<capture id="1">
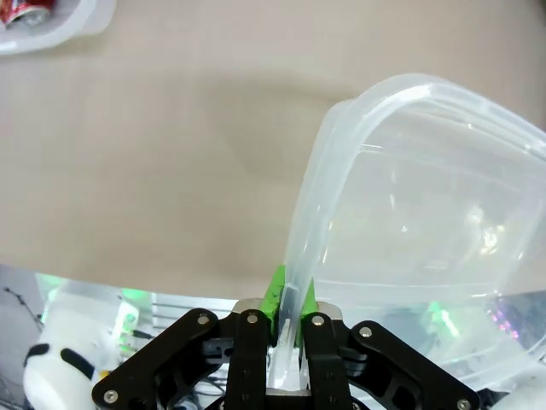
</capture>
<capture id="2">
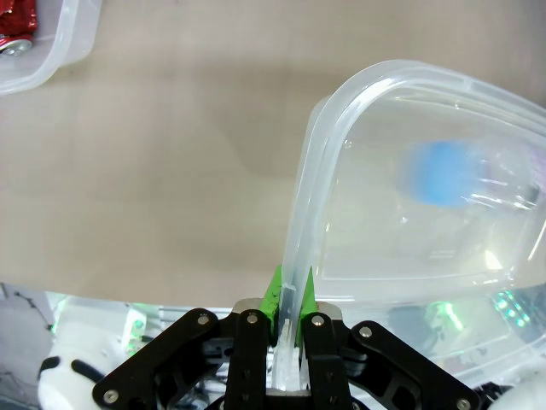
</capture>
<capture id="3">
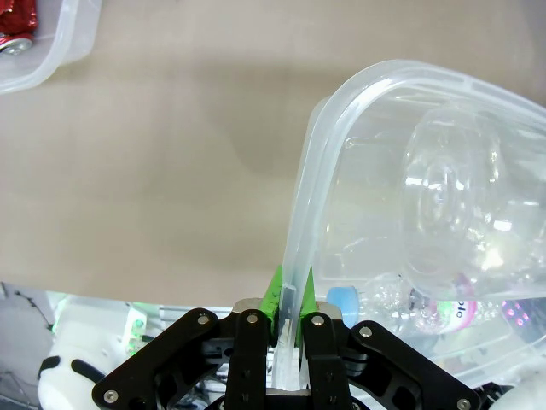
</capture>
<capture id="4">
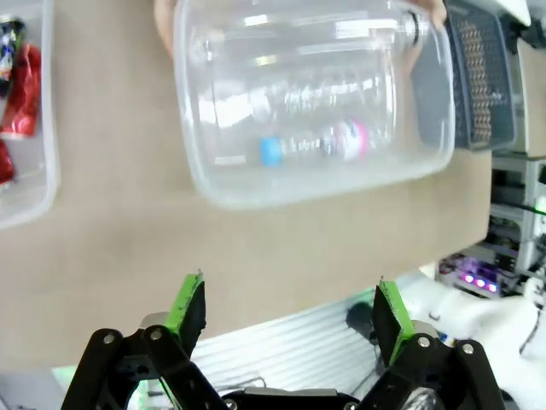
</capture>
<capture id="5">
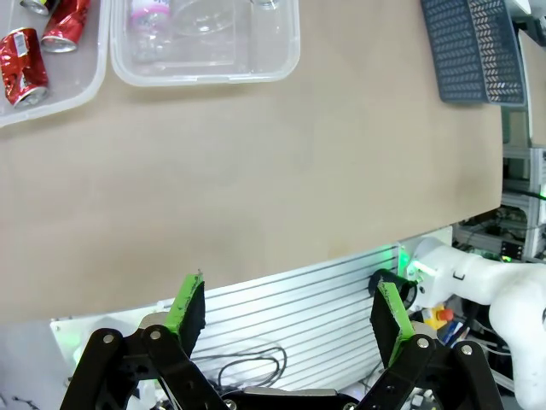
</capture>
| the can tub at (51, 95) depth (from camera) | 12.2 in. |
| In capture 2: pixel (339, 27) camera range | 10.0 in. |
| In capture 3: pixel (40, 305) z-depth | 54.7 in. |
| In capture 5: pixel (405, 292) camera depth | 27.4 in. |
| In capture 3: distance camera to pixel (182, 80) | 10.1 in. |
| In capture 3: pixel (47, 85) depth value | 9.1 in. |
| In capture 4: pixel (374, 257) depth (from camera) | 22.5 in. |
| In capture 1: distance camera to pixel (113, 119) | 10.5 in. |
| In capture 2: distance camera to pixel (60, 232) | 11.8 in. |
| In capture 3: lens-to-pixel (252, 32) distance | 9.7 in. |
